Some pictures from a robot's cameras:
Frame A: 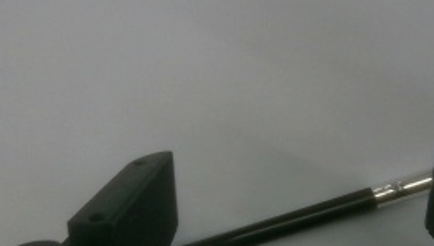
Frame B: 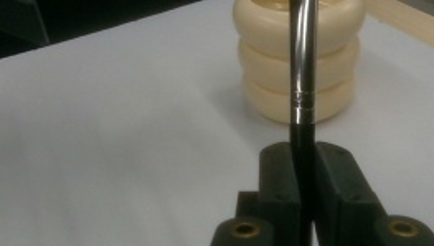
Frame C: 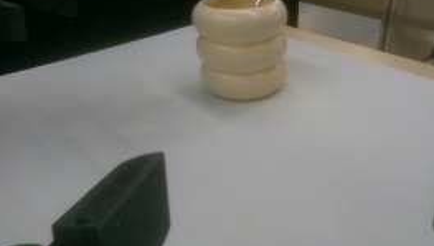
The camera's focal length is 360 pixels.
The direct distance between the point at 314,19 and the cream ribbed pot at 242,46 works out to 2.318 m.
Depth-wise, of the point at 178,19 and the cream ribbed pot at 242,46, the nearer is the cream ribbed pot at 242,46.
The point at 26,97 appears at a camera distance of 0.461 m.
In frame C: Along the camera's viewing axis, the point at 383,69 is 0.452 m out.
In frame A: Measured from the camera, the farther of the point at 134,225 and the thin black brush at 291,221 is the thin black brush at 291,221.
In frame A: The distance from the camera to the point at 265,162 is 0.135 m.
